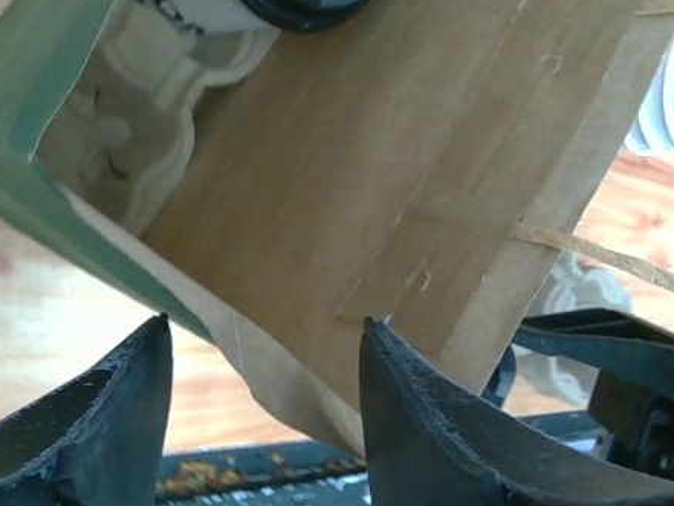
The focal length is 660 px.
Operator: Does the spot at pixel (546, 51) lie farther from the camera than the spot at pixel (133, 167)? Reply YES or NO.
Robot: NO
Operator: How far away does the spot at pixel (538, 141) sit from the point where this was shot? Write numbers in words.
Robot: one hundred ninety-one millimetres
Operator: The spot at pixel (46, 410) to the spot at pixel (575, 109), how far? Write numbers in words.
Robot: one hundred fifty-nine millimetres
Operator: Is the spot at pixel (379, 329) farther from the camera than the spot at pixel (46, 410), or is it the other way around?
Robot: the spot at pixel (379, 329)
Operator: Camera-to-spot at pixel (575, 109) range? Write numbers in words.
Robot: one hundred ninety millimetres
